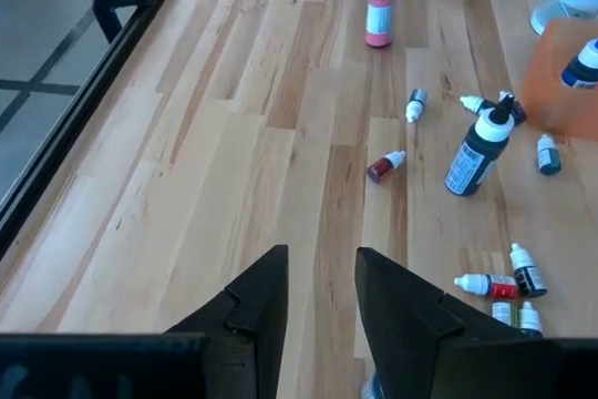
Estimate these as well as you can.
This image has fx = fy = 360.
Question: fingertips to the blue bottle at (593,61), forward component along the approach axis only (centimeters)? Return JSON.
Answer: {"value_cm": 26.9}

Question: Operator question: is the blue bottle at (593,61) to the gripper's left in this view? Return JSON.
Answer: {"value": false}

